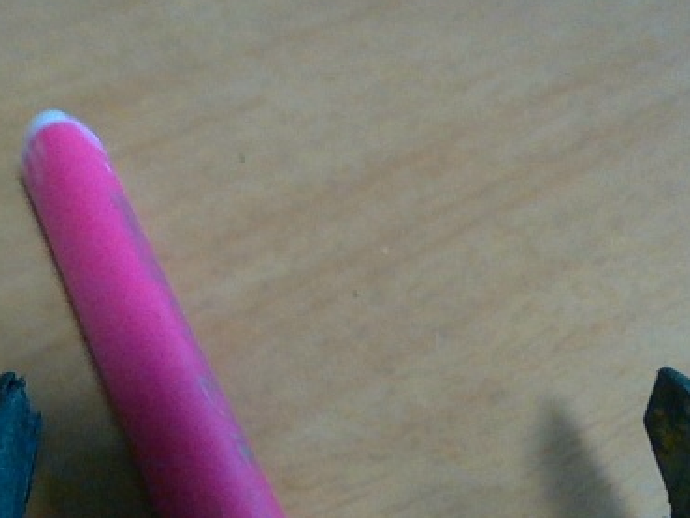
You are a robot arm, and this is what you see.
In terms of distance to the camera, between the spot at (417, 287) and the spot at (210, 498) the larger belongs to the spot at (417, 287).
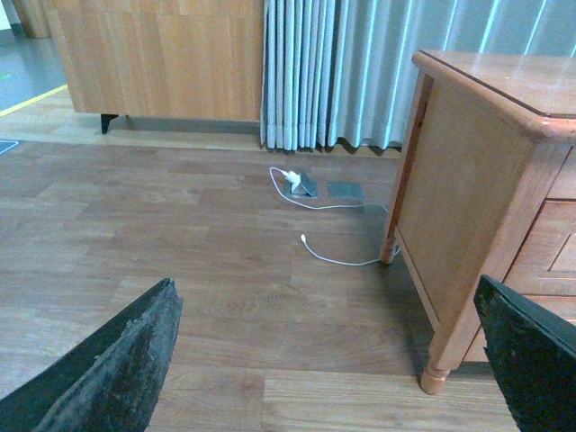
In terms of distance to the camera, between the spot at (403, 313) and the spot at (508, 299) the larger belongs to the spot at (403, 313).
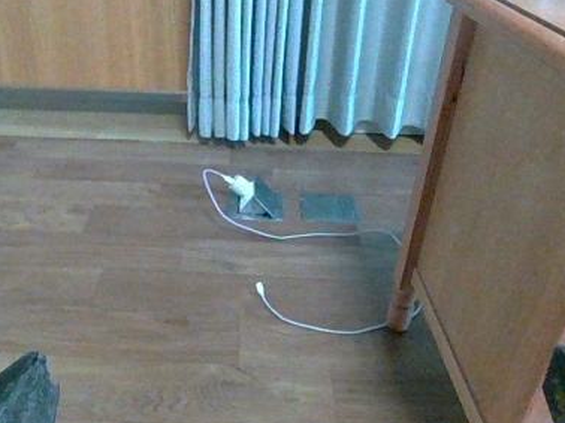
In terms of distance to the camera, between the spot at (79, 162) and the spot at (495, 70) the larger belongs to the spot at (79, 162).
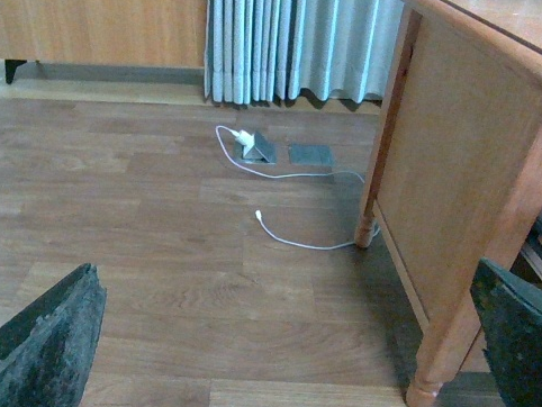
In terms of distance to the camera, between the spot at (12, 43) and the spot at (353, 238) the larger belongs to the spot at (12, 43).
